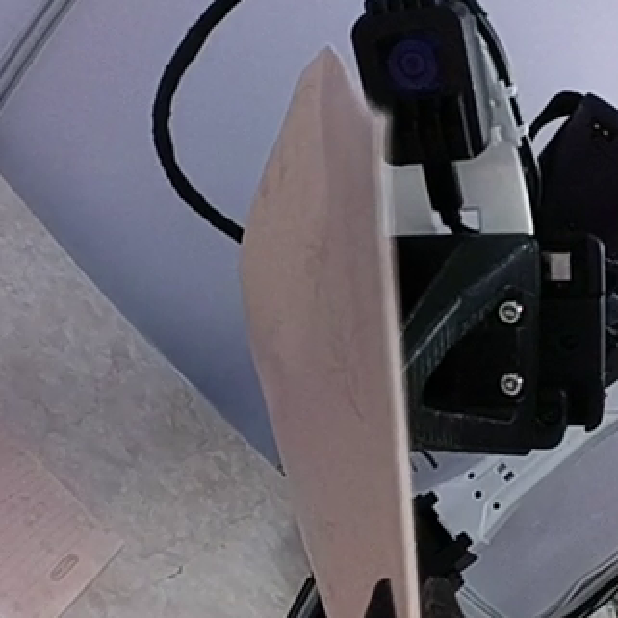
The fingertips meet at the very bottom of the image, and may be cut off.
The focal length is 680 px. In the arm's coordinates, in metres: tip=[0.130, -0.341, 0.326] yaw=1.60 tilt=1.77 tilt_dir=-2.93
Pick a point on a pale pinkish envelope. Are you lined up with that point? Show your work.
Pale pinkish envelope: pixel (12, 534)
Going straight down, the gripper lands: below the image
Offset right in the image ~ -0.078 m
Offset up in the image ~ 0.262 m
Image right, in the arm's axes = (cos(yaw), sin(yaw)) = (cos(1.60), sin(1.60)) = (-0.029, 1.000)
Image up, in the arm's axes = (-sin(yaw), cos(yaw)) = (-1.000, -0.029)
Move = offset right * image right + offset up * image up = -0.078 * (-0.029, 1.000) + 0.262 * (-1.000, -0.029) = (-0.260, -0.086) m
Target = tip + move = (0.130, -0.341) + (-0.260, -0.086) = (-0.130, -0.427) m
Distance to move = sqrt((-0.260)**2 + (-0.086)**2) = 0.274 m
Lined up (within 0.02 m)? 0.274 >= 0.02, so no
